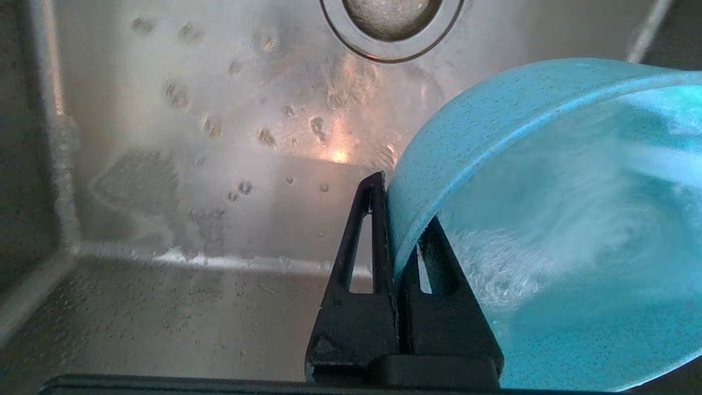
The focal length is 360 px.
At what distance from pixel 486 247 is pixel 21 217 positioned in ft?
1.00

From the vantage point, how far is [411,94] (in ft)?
1.12

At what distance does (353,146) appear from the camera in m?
0.35

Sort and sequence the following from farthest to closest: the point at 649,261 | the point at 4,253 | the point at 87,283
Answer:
the point at 87,283 → the point at 4,253 → the point at 649,261

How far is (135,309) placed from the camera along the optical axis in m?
0.30

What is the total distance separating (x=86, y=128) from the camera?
0.947ft

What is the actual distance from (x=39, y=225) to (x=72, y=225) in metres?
0.04

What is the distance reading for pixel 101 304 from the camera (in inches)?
11.54

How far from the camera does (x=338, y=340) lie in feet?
0.25

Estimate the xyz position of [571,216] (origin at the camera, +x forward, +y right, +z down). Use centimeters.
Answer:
(14.8, 9.2, 0.6)

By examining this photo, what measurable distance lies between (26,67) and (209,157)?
13.3cm

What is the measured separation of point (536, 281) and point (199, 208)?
292mm

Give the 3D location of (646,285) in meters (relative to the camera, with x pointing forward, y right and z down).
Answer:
(0.136, 0.114, 0.033)

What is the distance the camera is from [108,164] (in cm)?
30.4

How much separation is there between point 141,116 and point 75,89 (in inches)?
1.86

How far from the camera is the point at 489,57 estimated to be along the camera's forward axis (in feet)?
1.12

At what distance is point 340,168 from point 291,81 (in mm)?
95

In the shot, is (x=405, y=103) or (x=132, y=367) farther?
(x=405, y=103)

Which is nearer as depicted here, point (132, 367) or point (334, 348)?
point (334, 348)

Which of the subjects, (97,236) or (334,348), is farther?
(97,236)

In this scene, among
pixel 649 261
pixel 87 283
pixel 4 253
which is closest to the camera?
pixel 649 261

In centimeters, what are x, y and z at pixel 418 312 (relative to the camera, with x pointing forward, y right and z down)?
(8.0, 1.5, 2.5)

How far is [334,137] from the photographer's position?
0.34 metres
